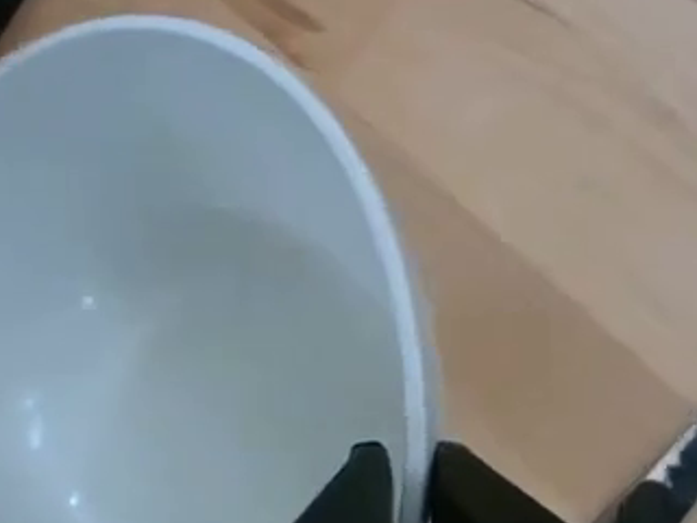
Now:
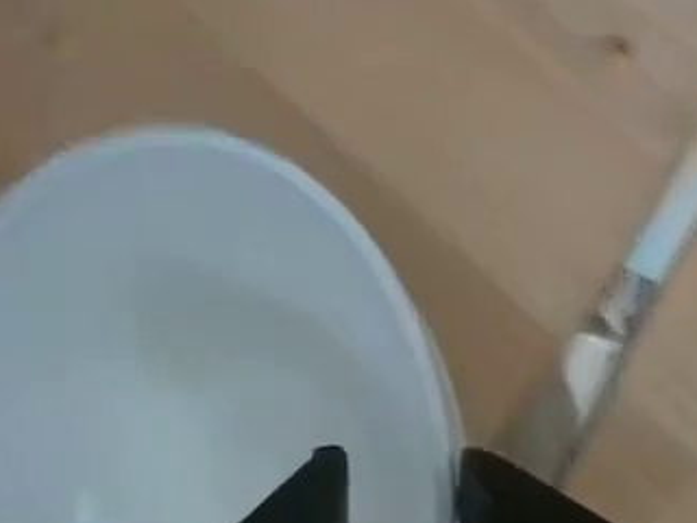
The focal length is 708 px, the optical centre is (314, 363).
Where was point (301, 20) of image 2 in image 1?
[454, 115]
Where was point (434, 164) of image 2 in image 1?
[586, 255]
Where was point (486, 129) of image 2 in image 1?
[635, 228]
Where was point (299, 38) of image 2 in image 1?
[452, 131]
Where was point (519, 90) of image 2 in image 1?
[666, 195]
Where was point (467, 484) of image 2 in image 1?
on the gripper
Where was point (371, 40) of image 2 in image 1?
[523, 139]
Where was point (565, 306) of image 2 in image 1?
out of view
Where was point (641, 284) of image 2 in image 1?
out of view
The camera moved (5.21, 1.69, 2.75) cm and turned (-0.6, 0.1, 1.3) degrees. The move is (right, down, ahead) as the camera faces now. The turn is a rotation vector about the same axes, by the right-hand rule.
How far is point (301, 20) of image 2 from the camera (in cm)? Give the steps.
Same point in image 1: (454, 115)
Lens distortion: small
Corrected for the turn = (454, 115) rotated by (0.6, -0.1, -1.3) degrees = (447, 104)
Parallax in x = 447 - 301 = 146 px
Pixels from centre = 447 - 314 = 133 px
Depth = (focal length * move right - pixels from centre * move ahead) / parallax = (708 * 5.21 - 133 * 2.75) / 146 = (3688.68 - 365.75) / 146 = 3322.93 / 146 = 22.8 cm
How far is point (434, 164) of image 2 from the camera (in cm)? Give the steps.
Same point in image 1: (586, 255)
Lens distortion: small
Corrected for the turn = (586, 255) rotated by (0.6, -0.1, -1.3) degrees = (582, 241)
Parallax in x = 582 - 434 = 148 px
Pixels from centre = 582 - 314 = 268 px
Depth = (focal length * move right - pixels from centre * move ahead) / parallax = (708 * 5.21 - 268 * 2.75) / 148 = (3688.68 - 737) / 148 = 2951.68 / 148 = 19.9 cm
